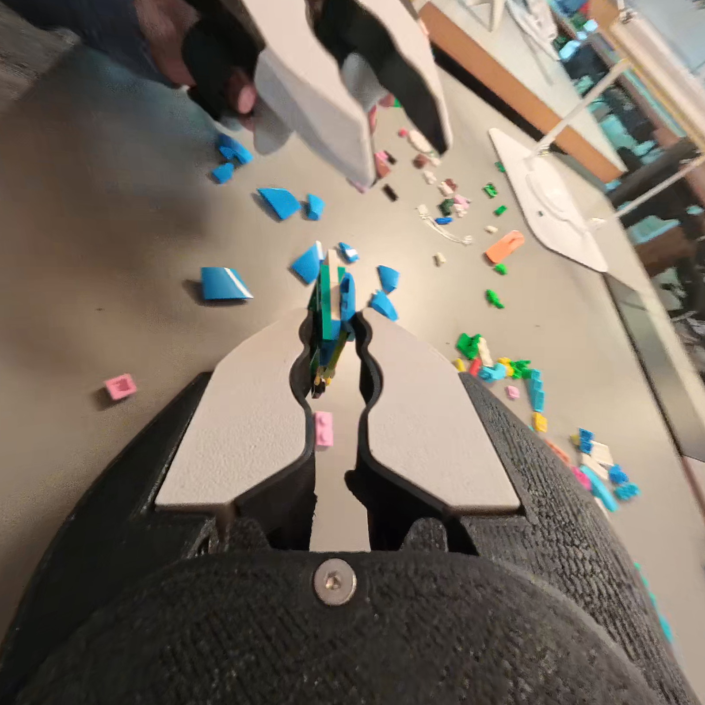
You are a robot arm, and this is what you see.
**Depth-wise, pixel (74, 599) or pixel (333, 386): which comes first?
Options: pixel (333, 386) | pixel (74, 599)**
pixel (74, 599)

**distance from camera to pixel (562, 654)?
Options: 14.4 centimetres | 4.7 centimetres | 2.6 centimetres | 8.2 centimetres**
4.7 centimetres

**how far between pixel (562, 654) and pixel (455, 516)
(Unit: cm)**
2.2 centimetres

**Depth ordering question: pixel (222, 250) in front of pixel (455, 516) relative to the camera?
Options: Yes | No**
No

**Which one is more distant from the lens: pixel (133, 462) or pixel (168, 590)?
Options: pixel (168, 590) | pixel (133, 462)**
pixel (133, 462)

